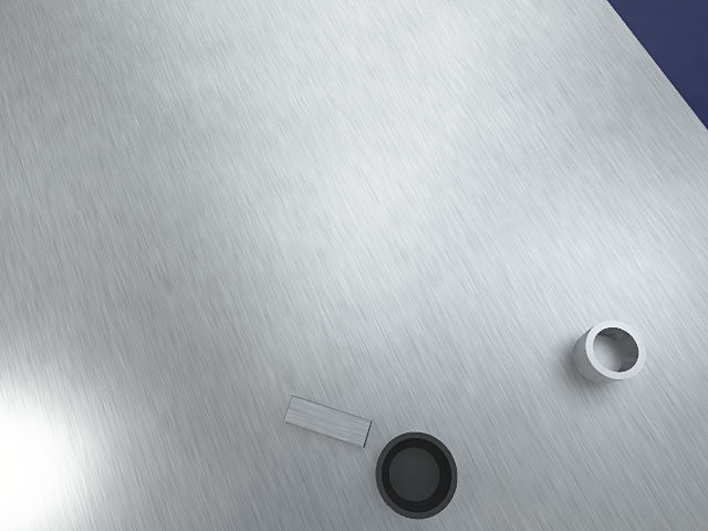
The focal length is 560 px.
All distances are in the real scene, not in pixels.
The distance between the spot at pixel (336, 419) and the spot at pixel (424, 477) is 6.7 centimeters.
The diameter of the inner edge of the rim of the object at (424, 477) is 4.4 centimeters.
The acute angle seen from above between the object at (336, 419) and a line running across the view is 17 deg.
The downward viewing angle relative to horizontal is 71 deg.
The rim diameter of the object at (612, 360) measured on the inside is 2.9 centimeters.
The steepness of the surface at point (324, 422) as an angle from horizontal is 0 deg.
